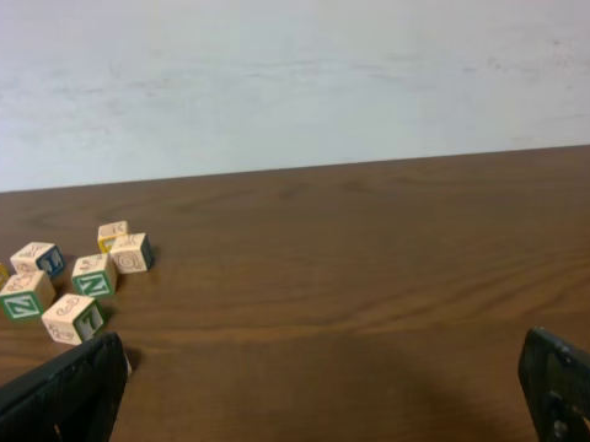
If the right half of the photo were blacked out, could you still see the pale block located at (x=130, y=251)? Yes
If the image were flipped top to bottom before planning, on which side, left or right, would the pale block located at (x=130, y=251) appear? Left
